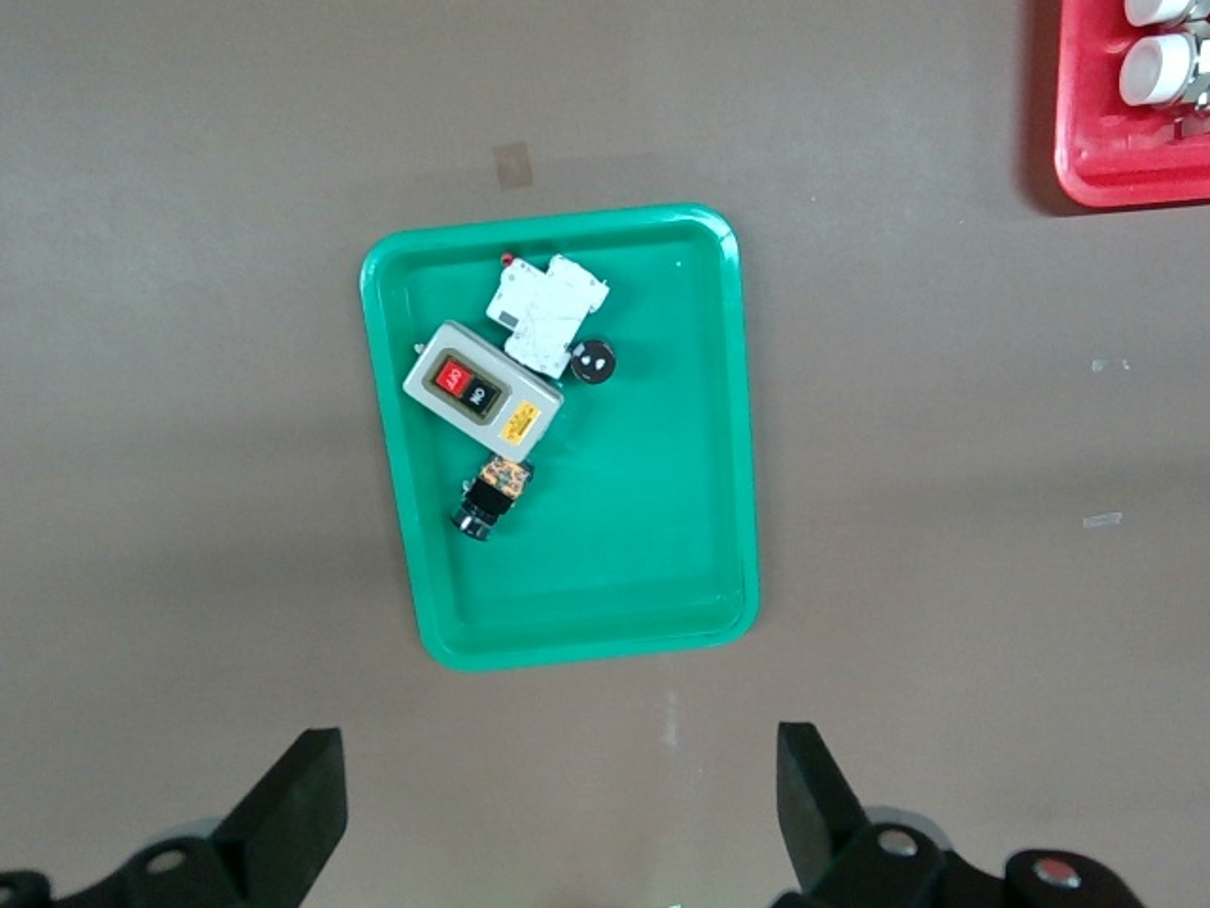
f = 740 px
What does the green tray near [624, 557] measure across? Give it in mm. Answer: 261
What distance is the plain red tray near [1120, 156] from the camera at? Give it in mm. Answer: 524
